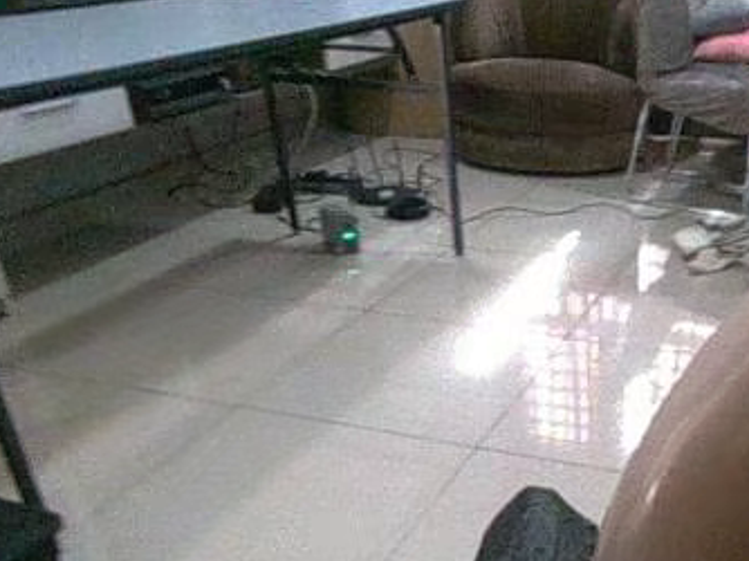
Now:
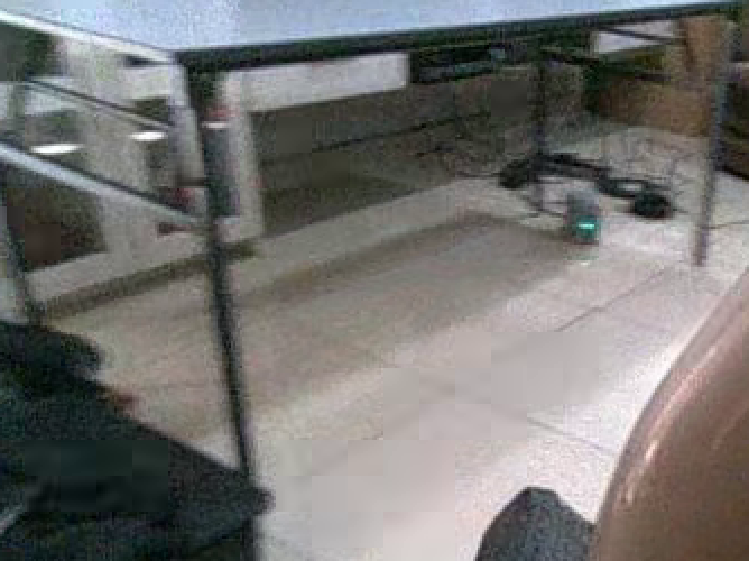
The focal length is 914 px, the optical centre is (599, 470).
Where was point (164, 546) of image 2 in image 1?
out of view
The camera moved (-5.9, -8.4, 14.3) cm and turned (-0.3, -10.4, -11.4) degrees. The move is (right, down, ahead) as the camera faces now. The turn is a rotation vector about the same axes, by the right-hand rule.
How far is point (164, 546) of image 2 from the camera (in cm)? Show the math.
Match in image 1: out of view, so can't triangulate
Estimated depth ≈ 88.5 cm
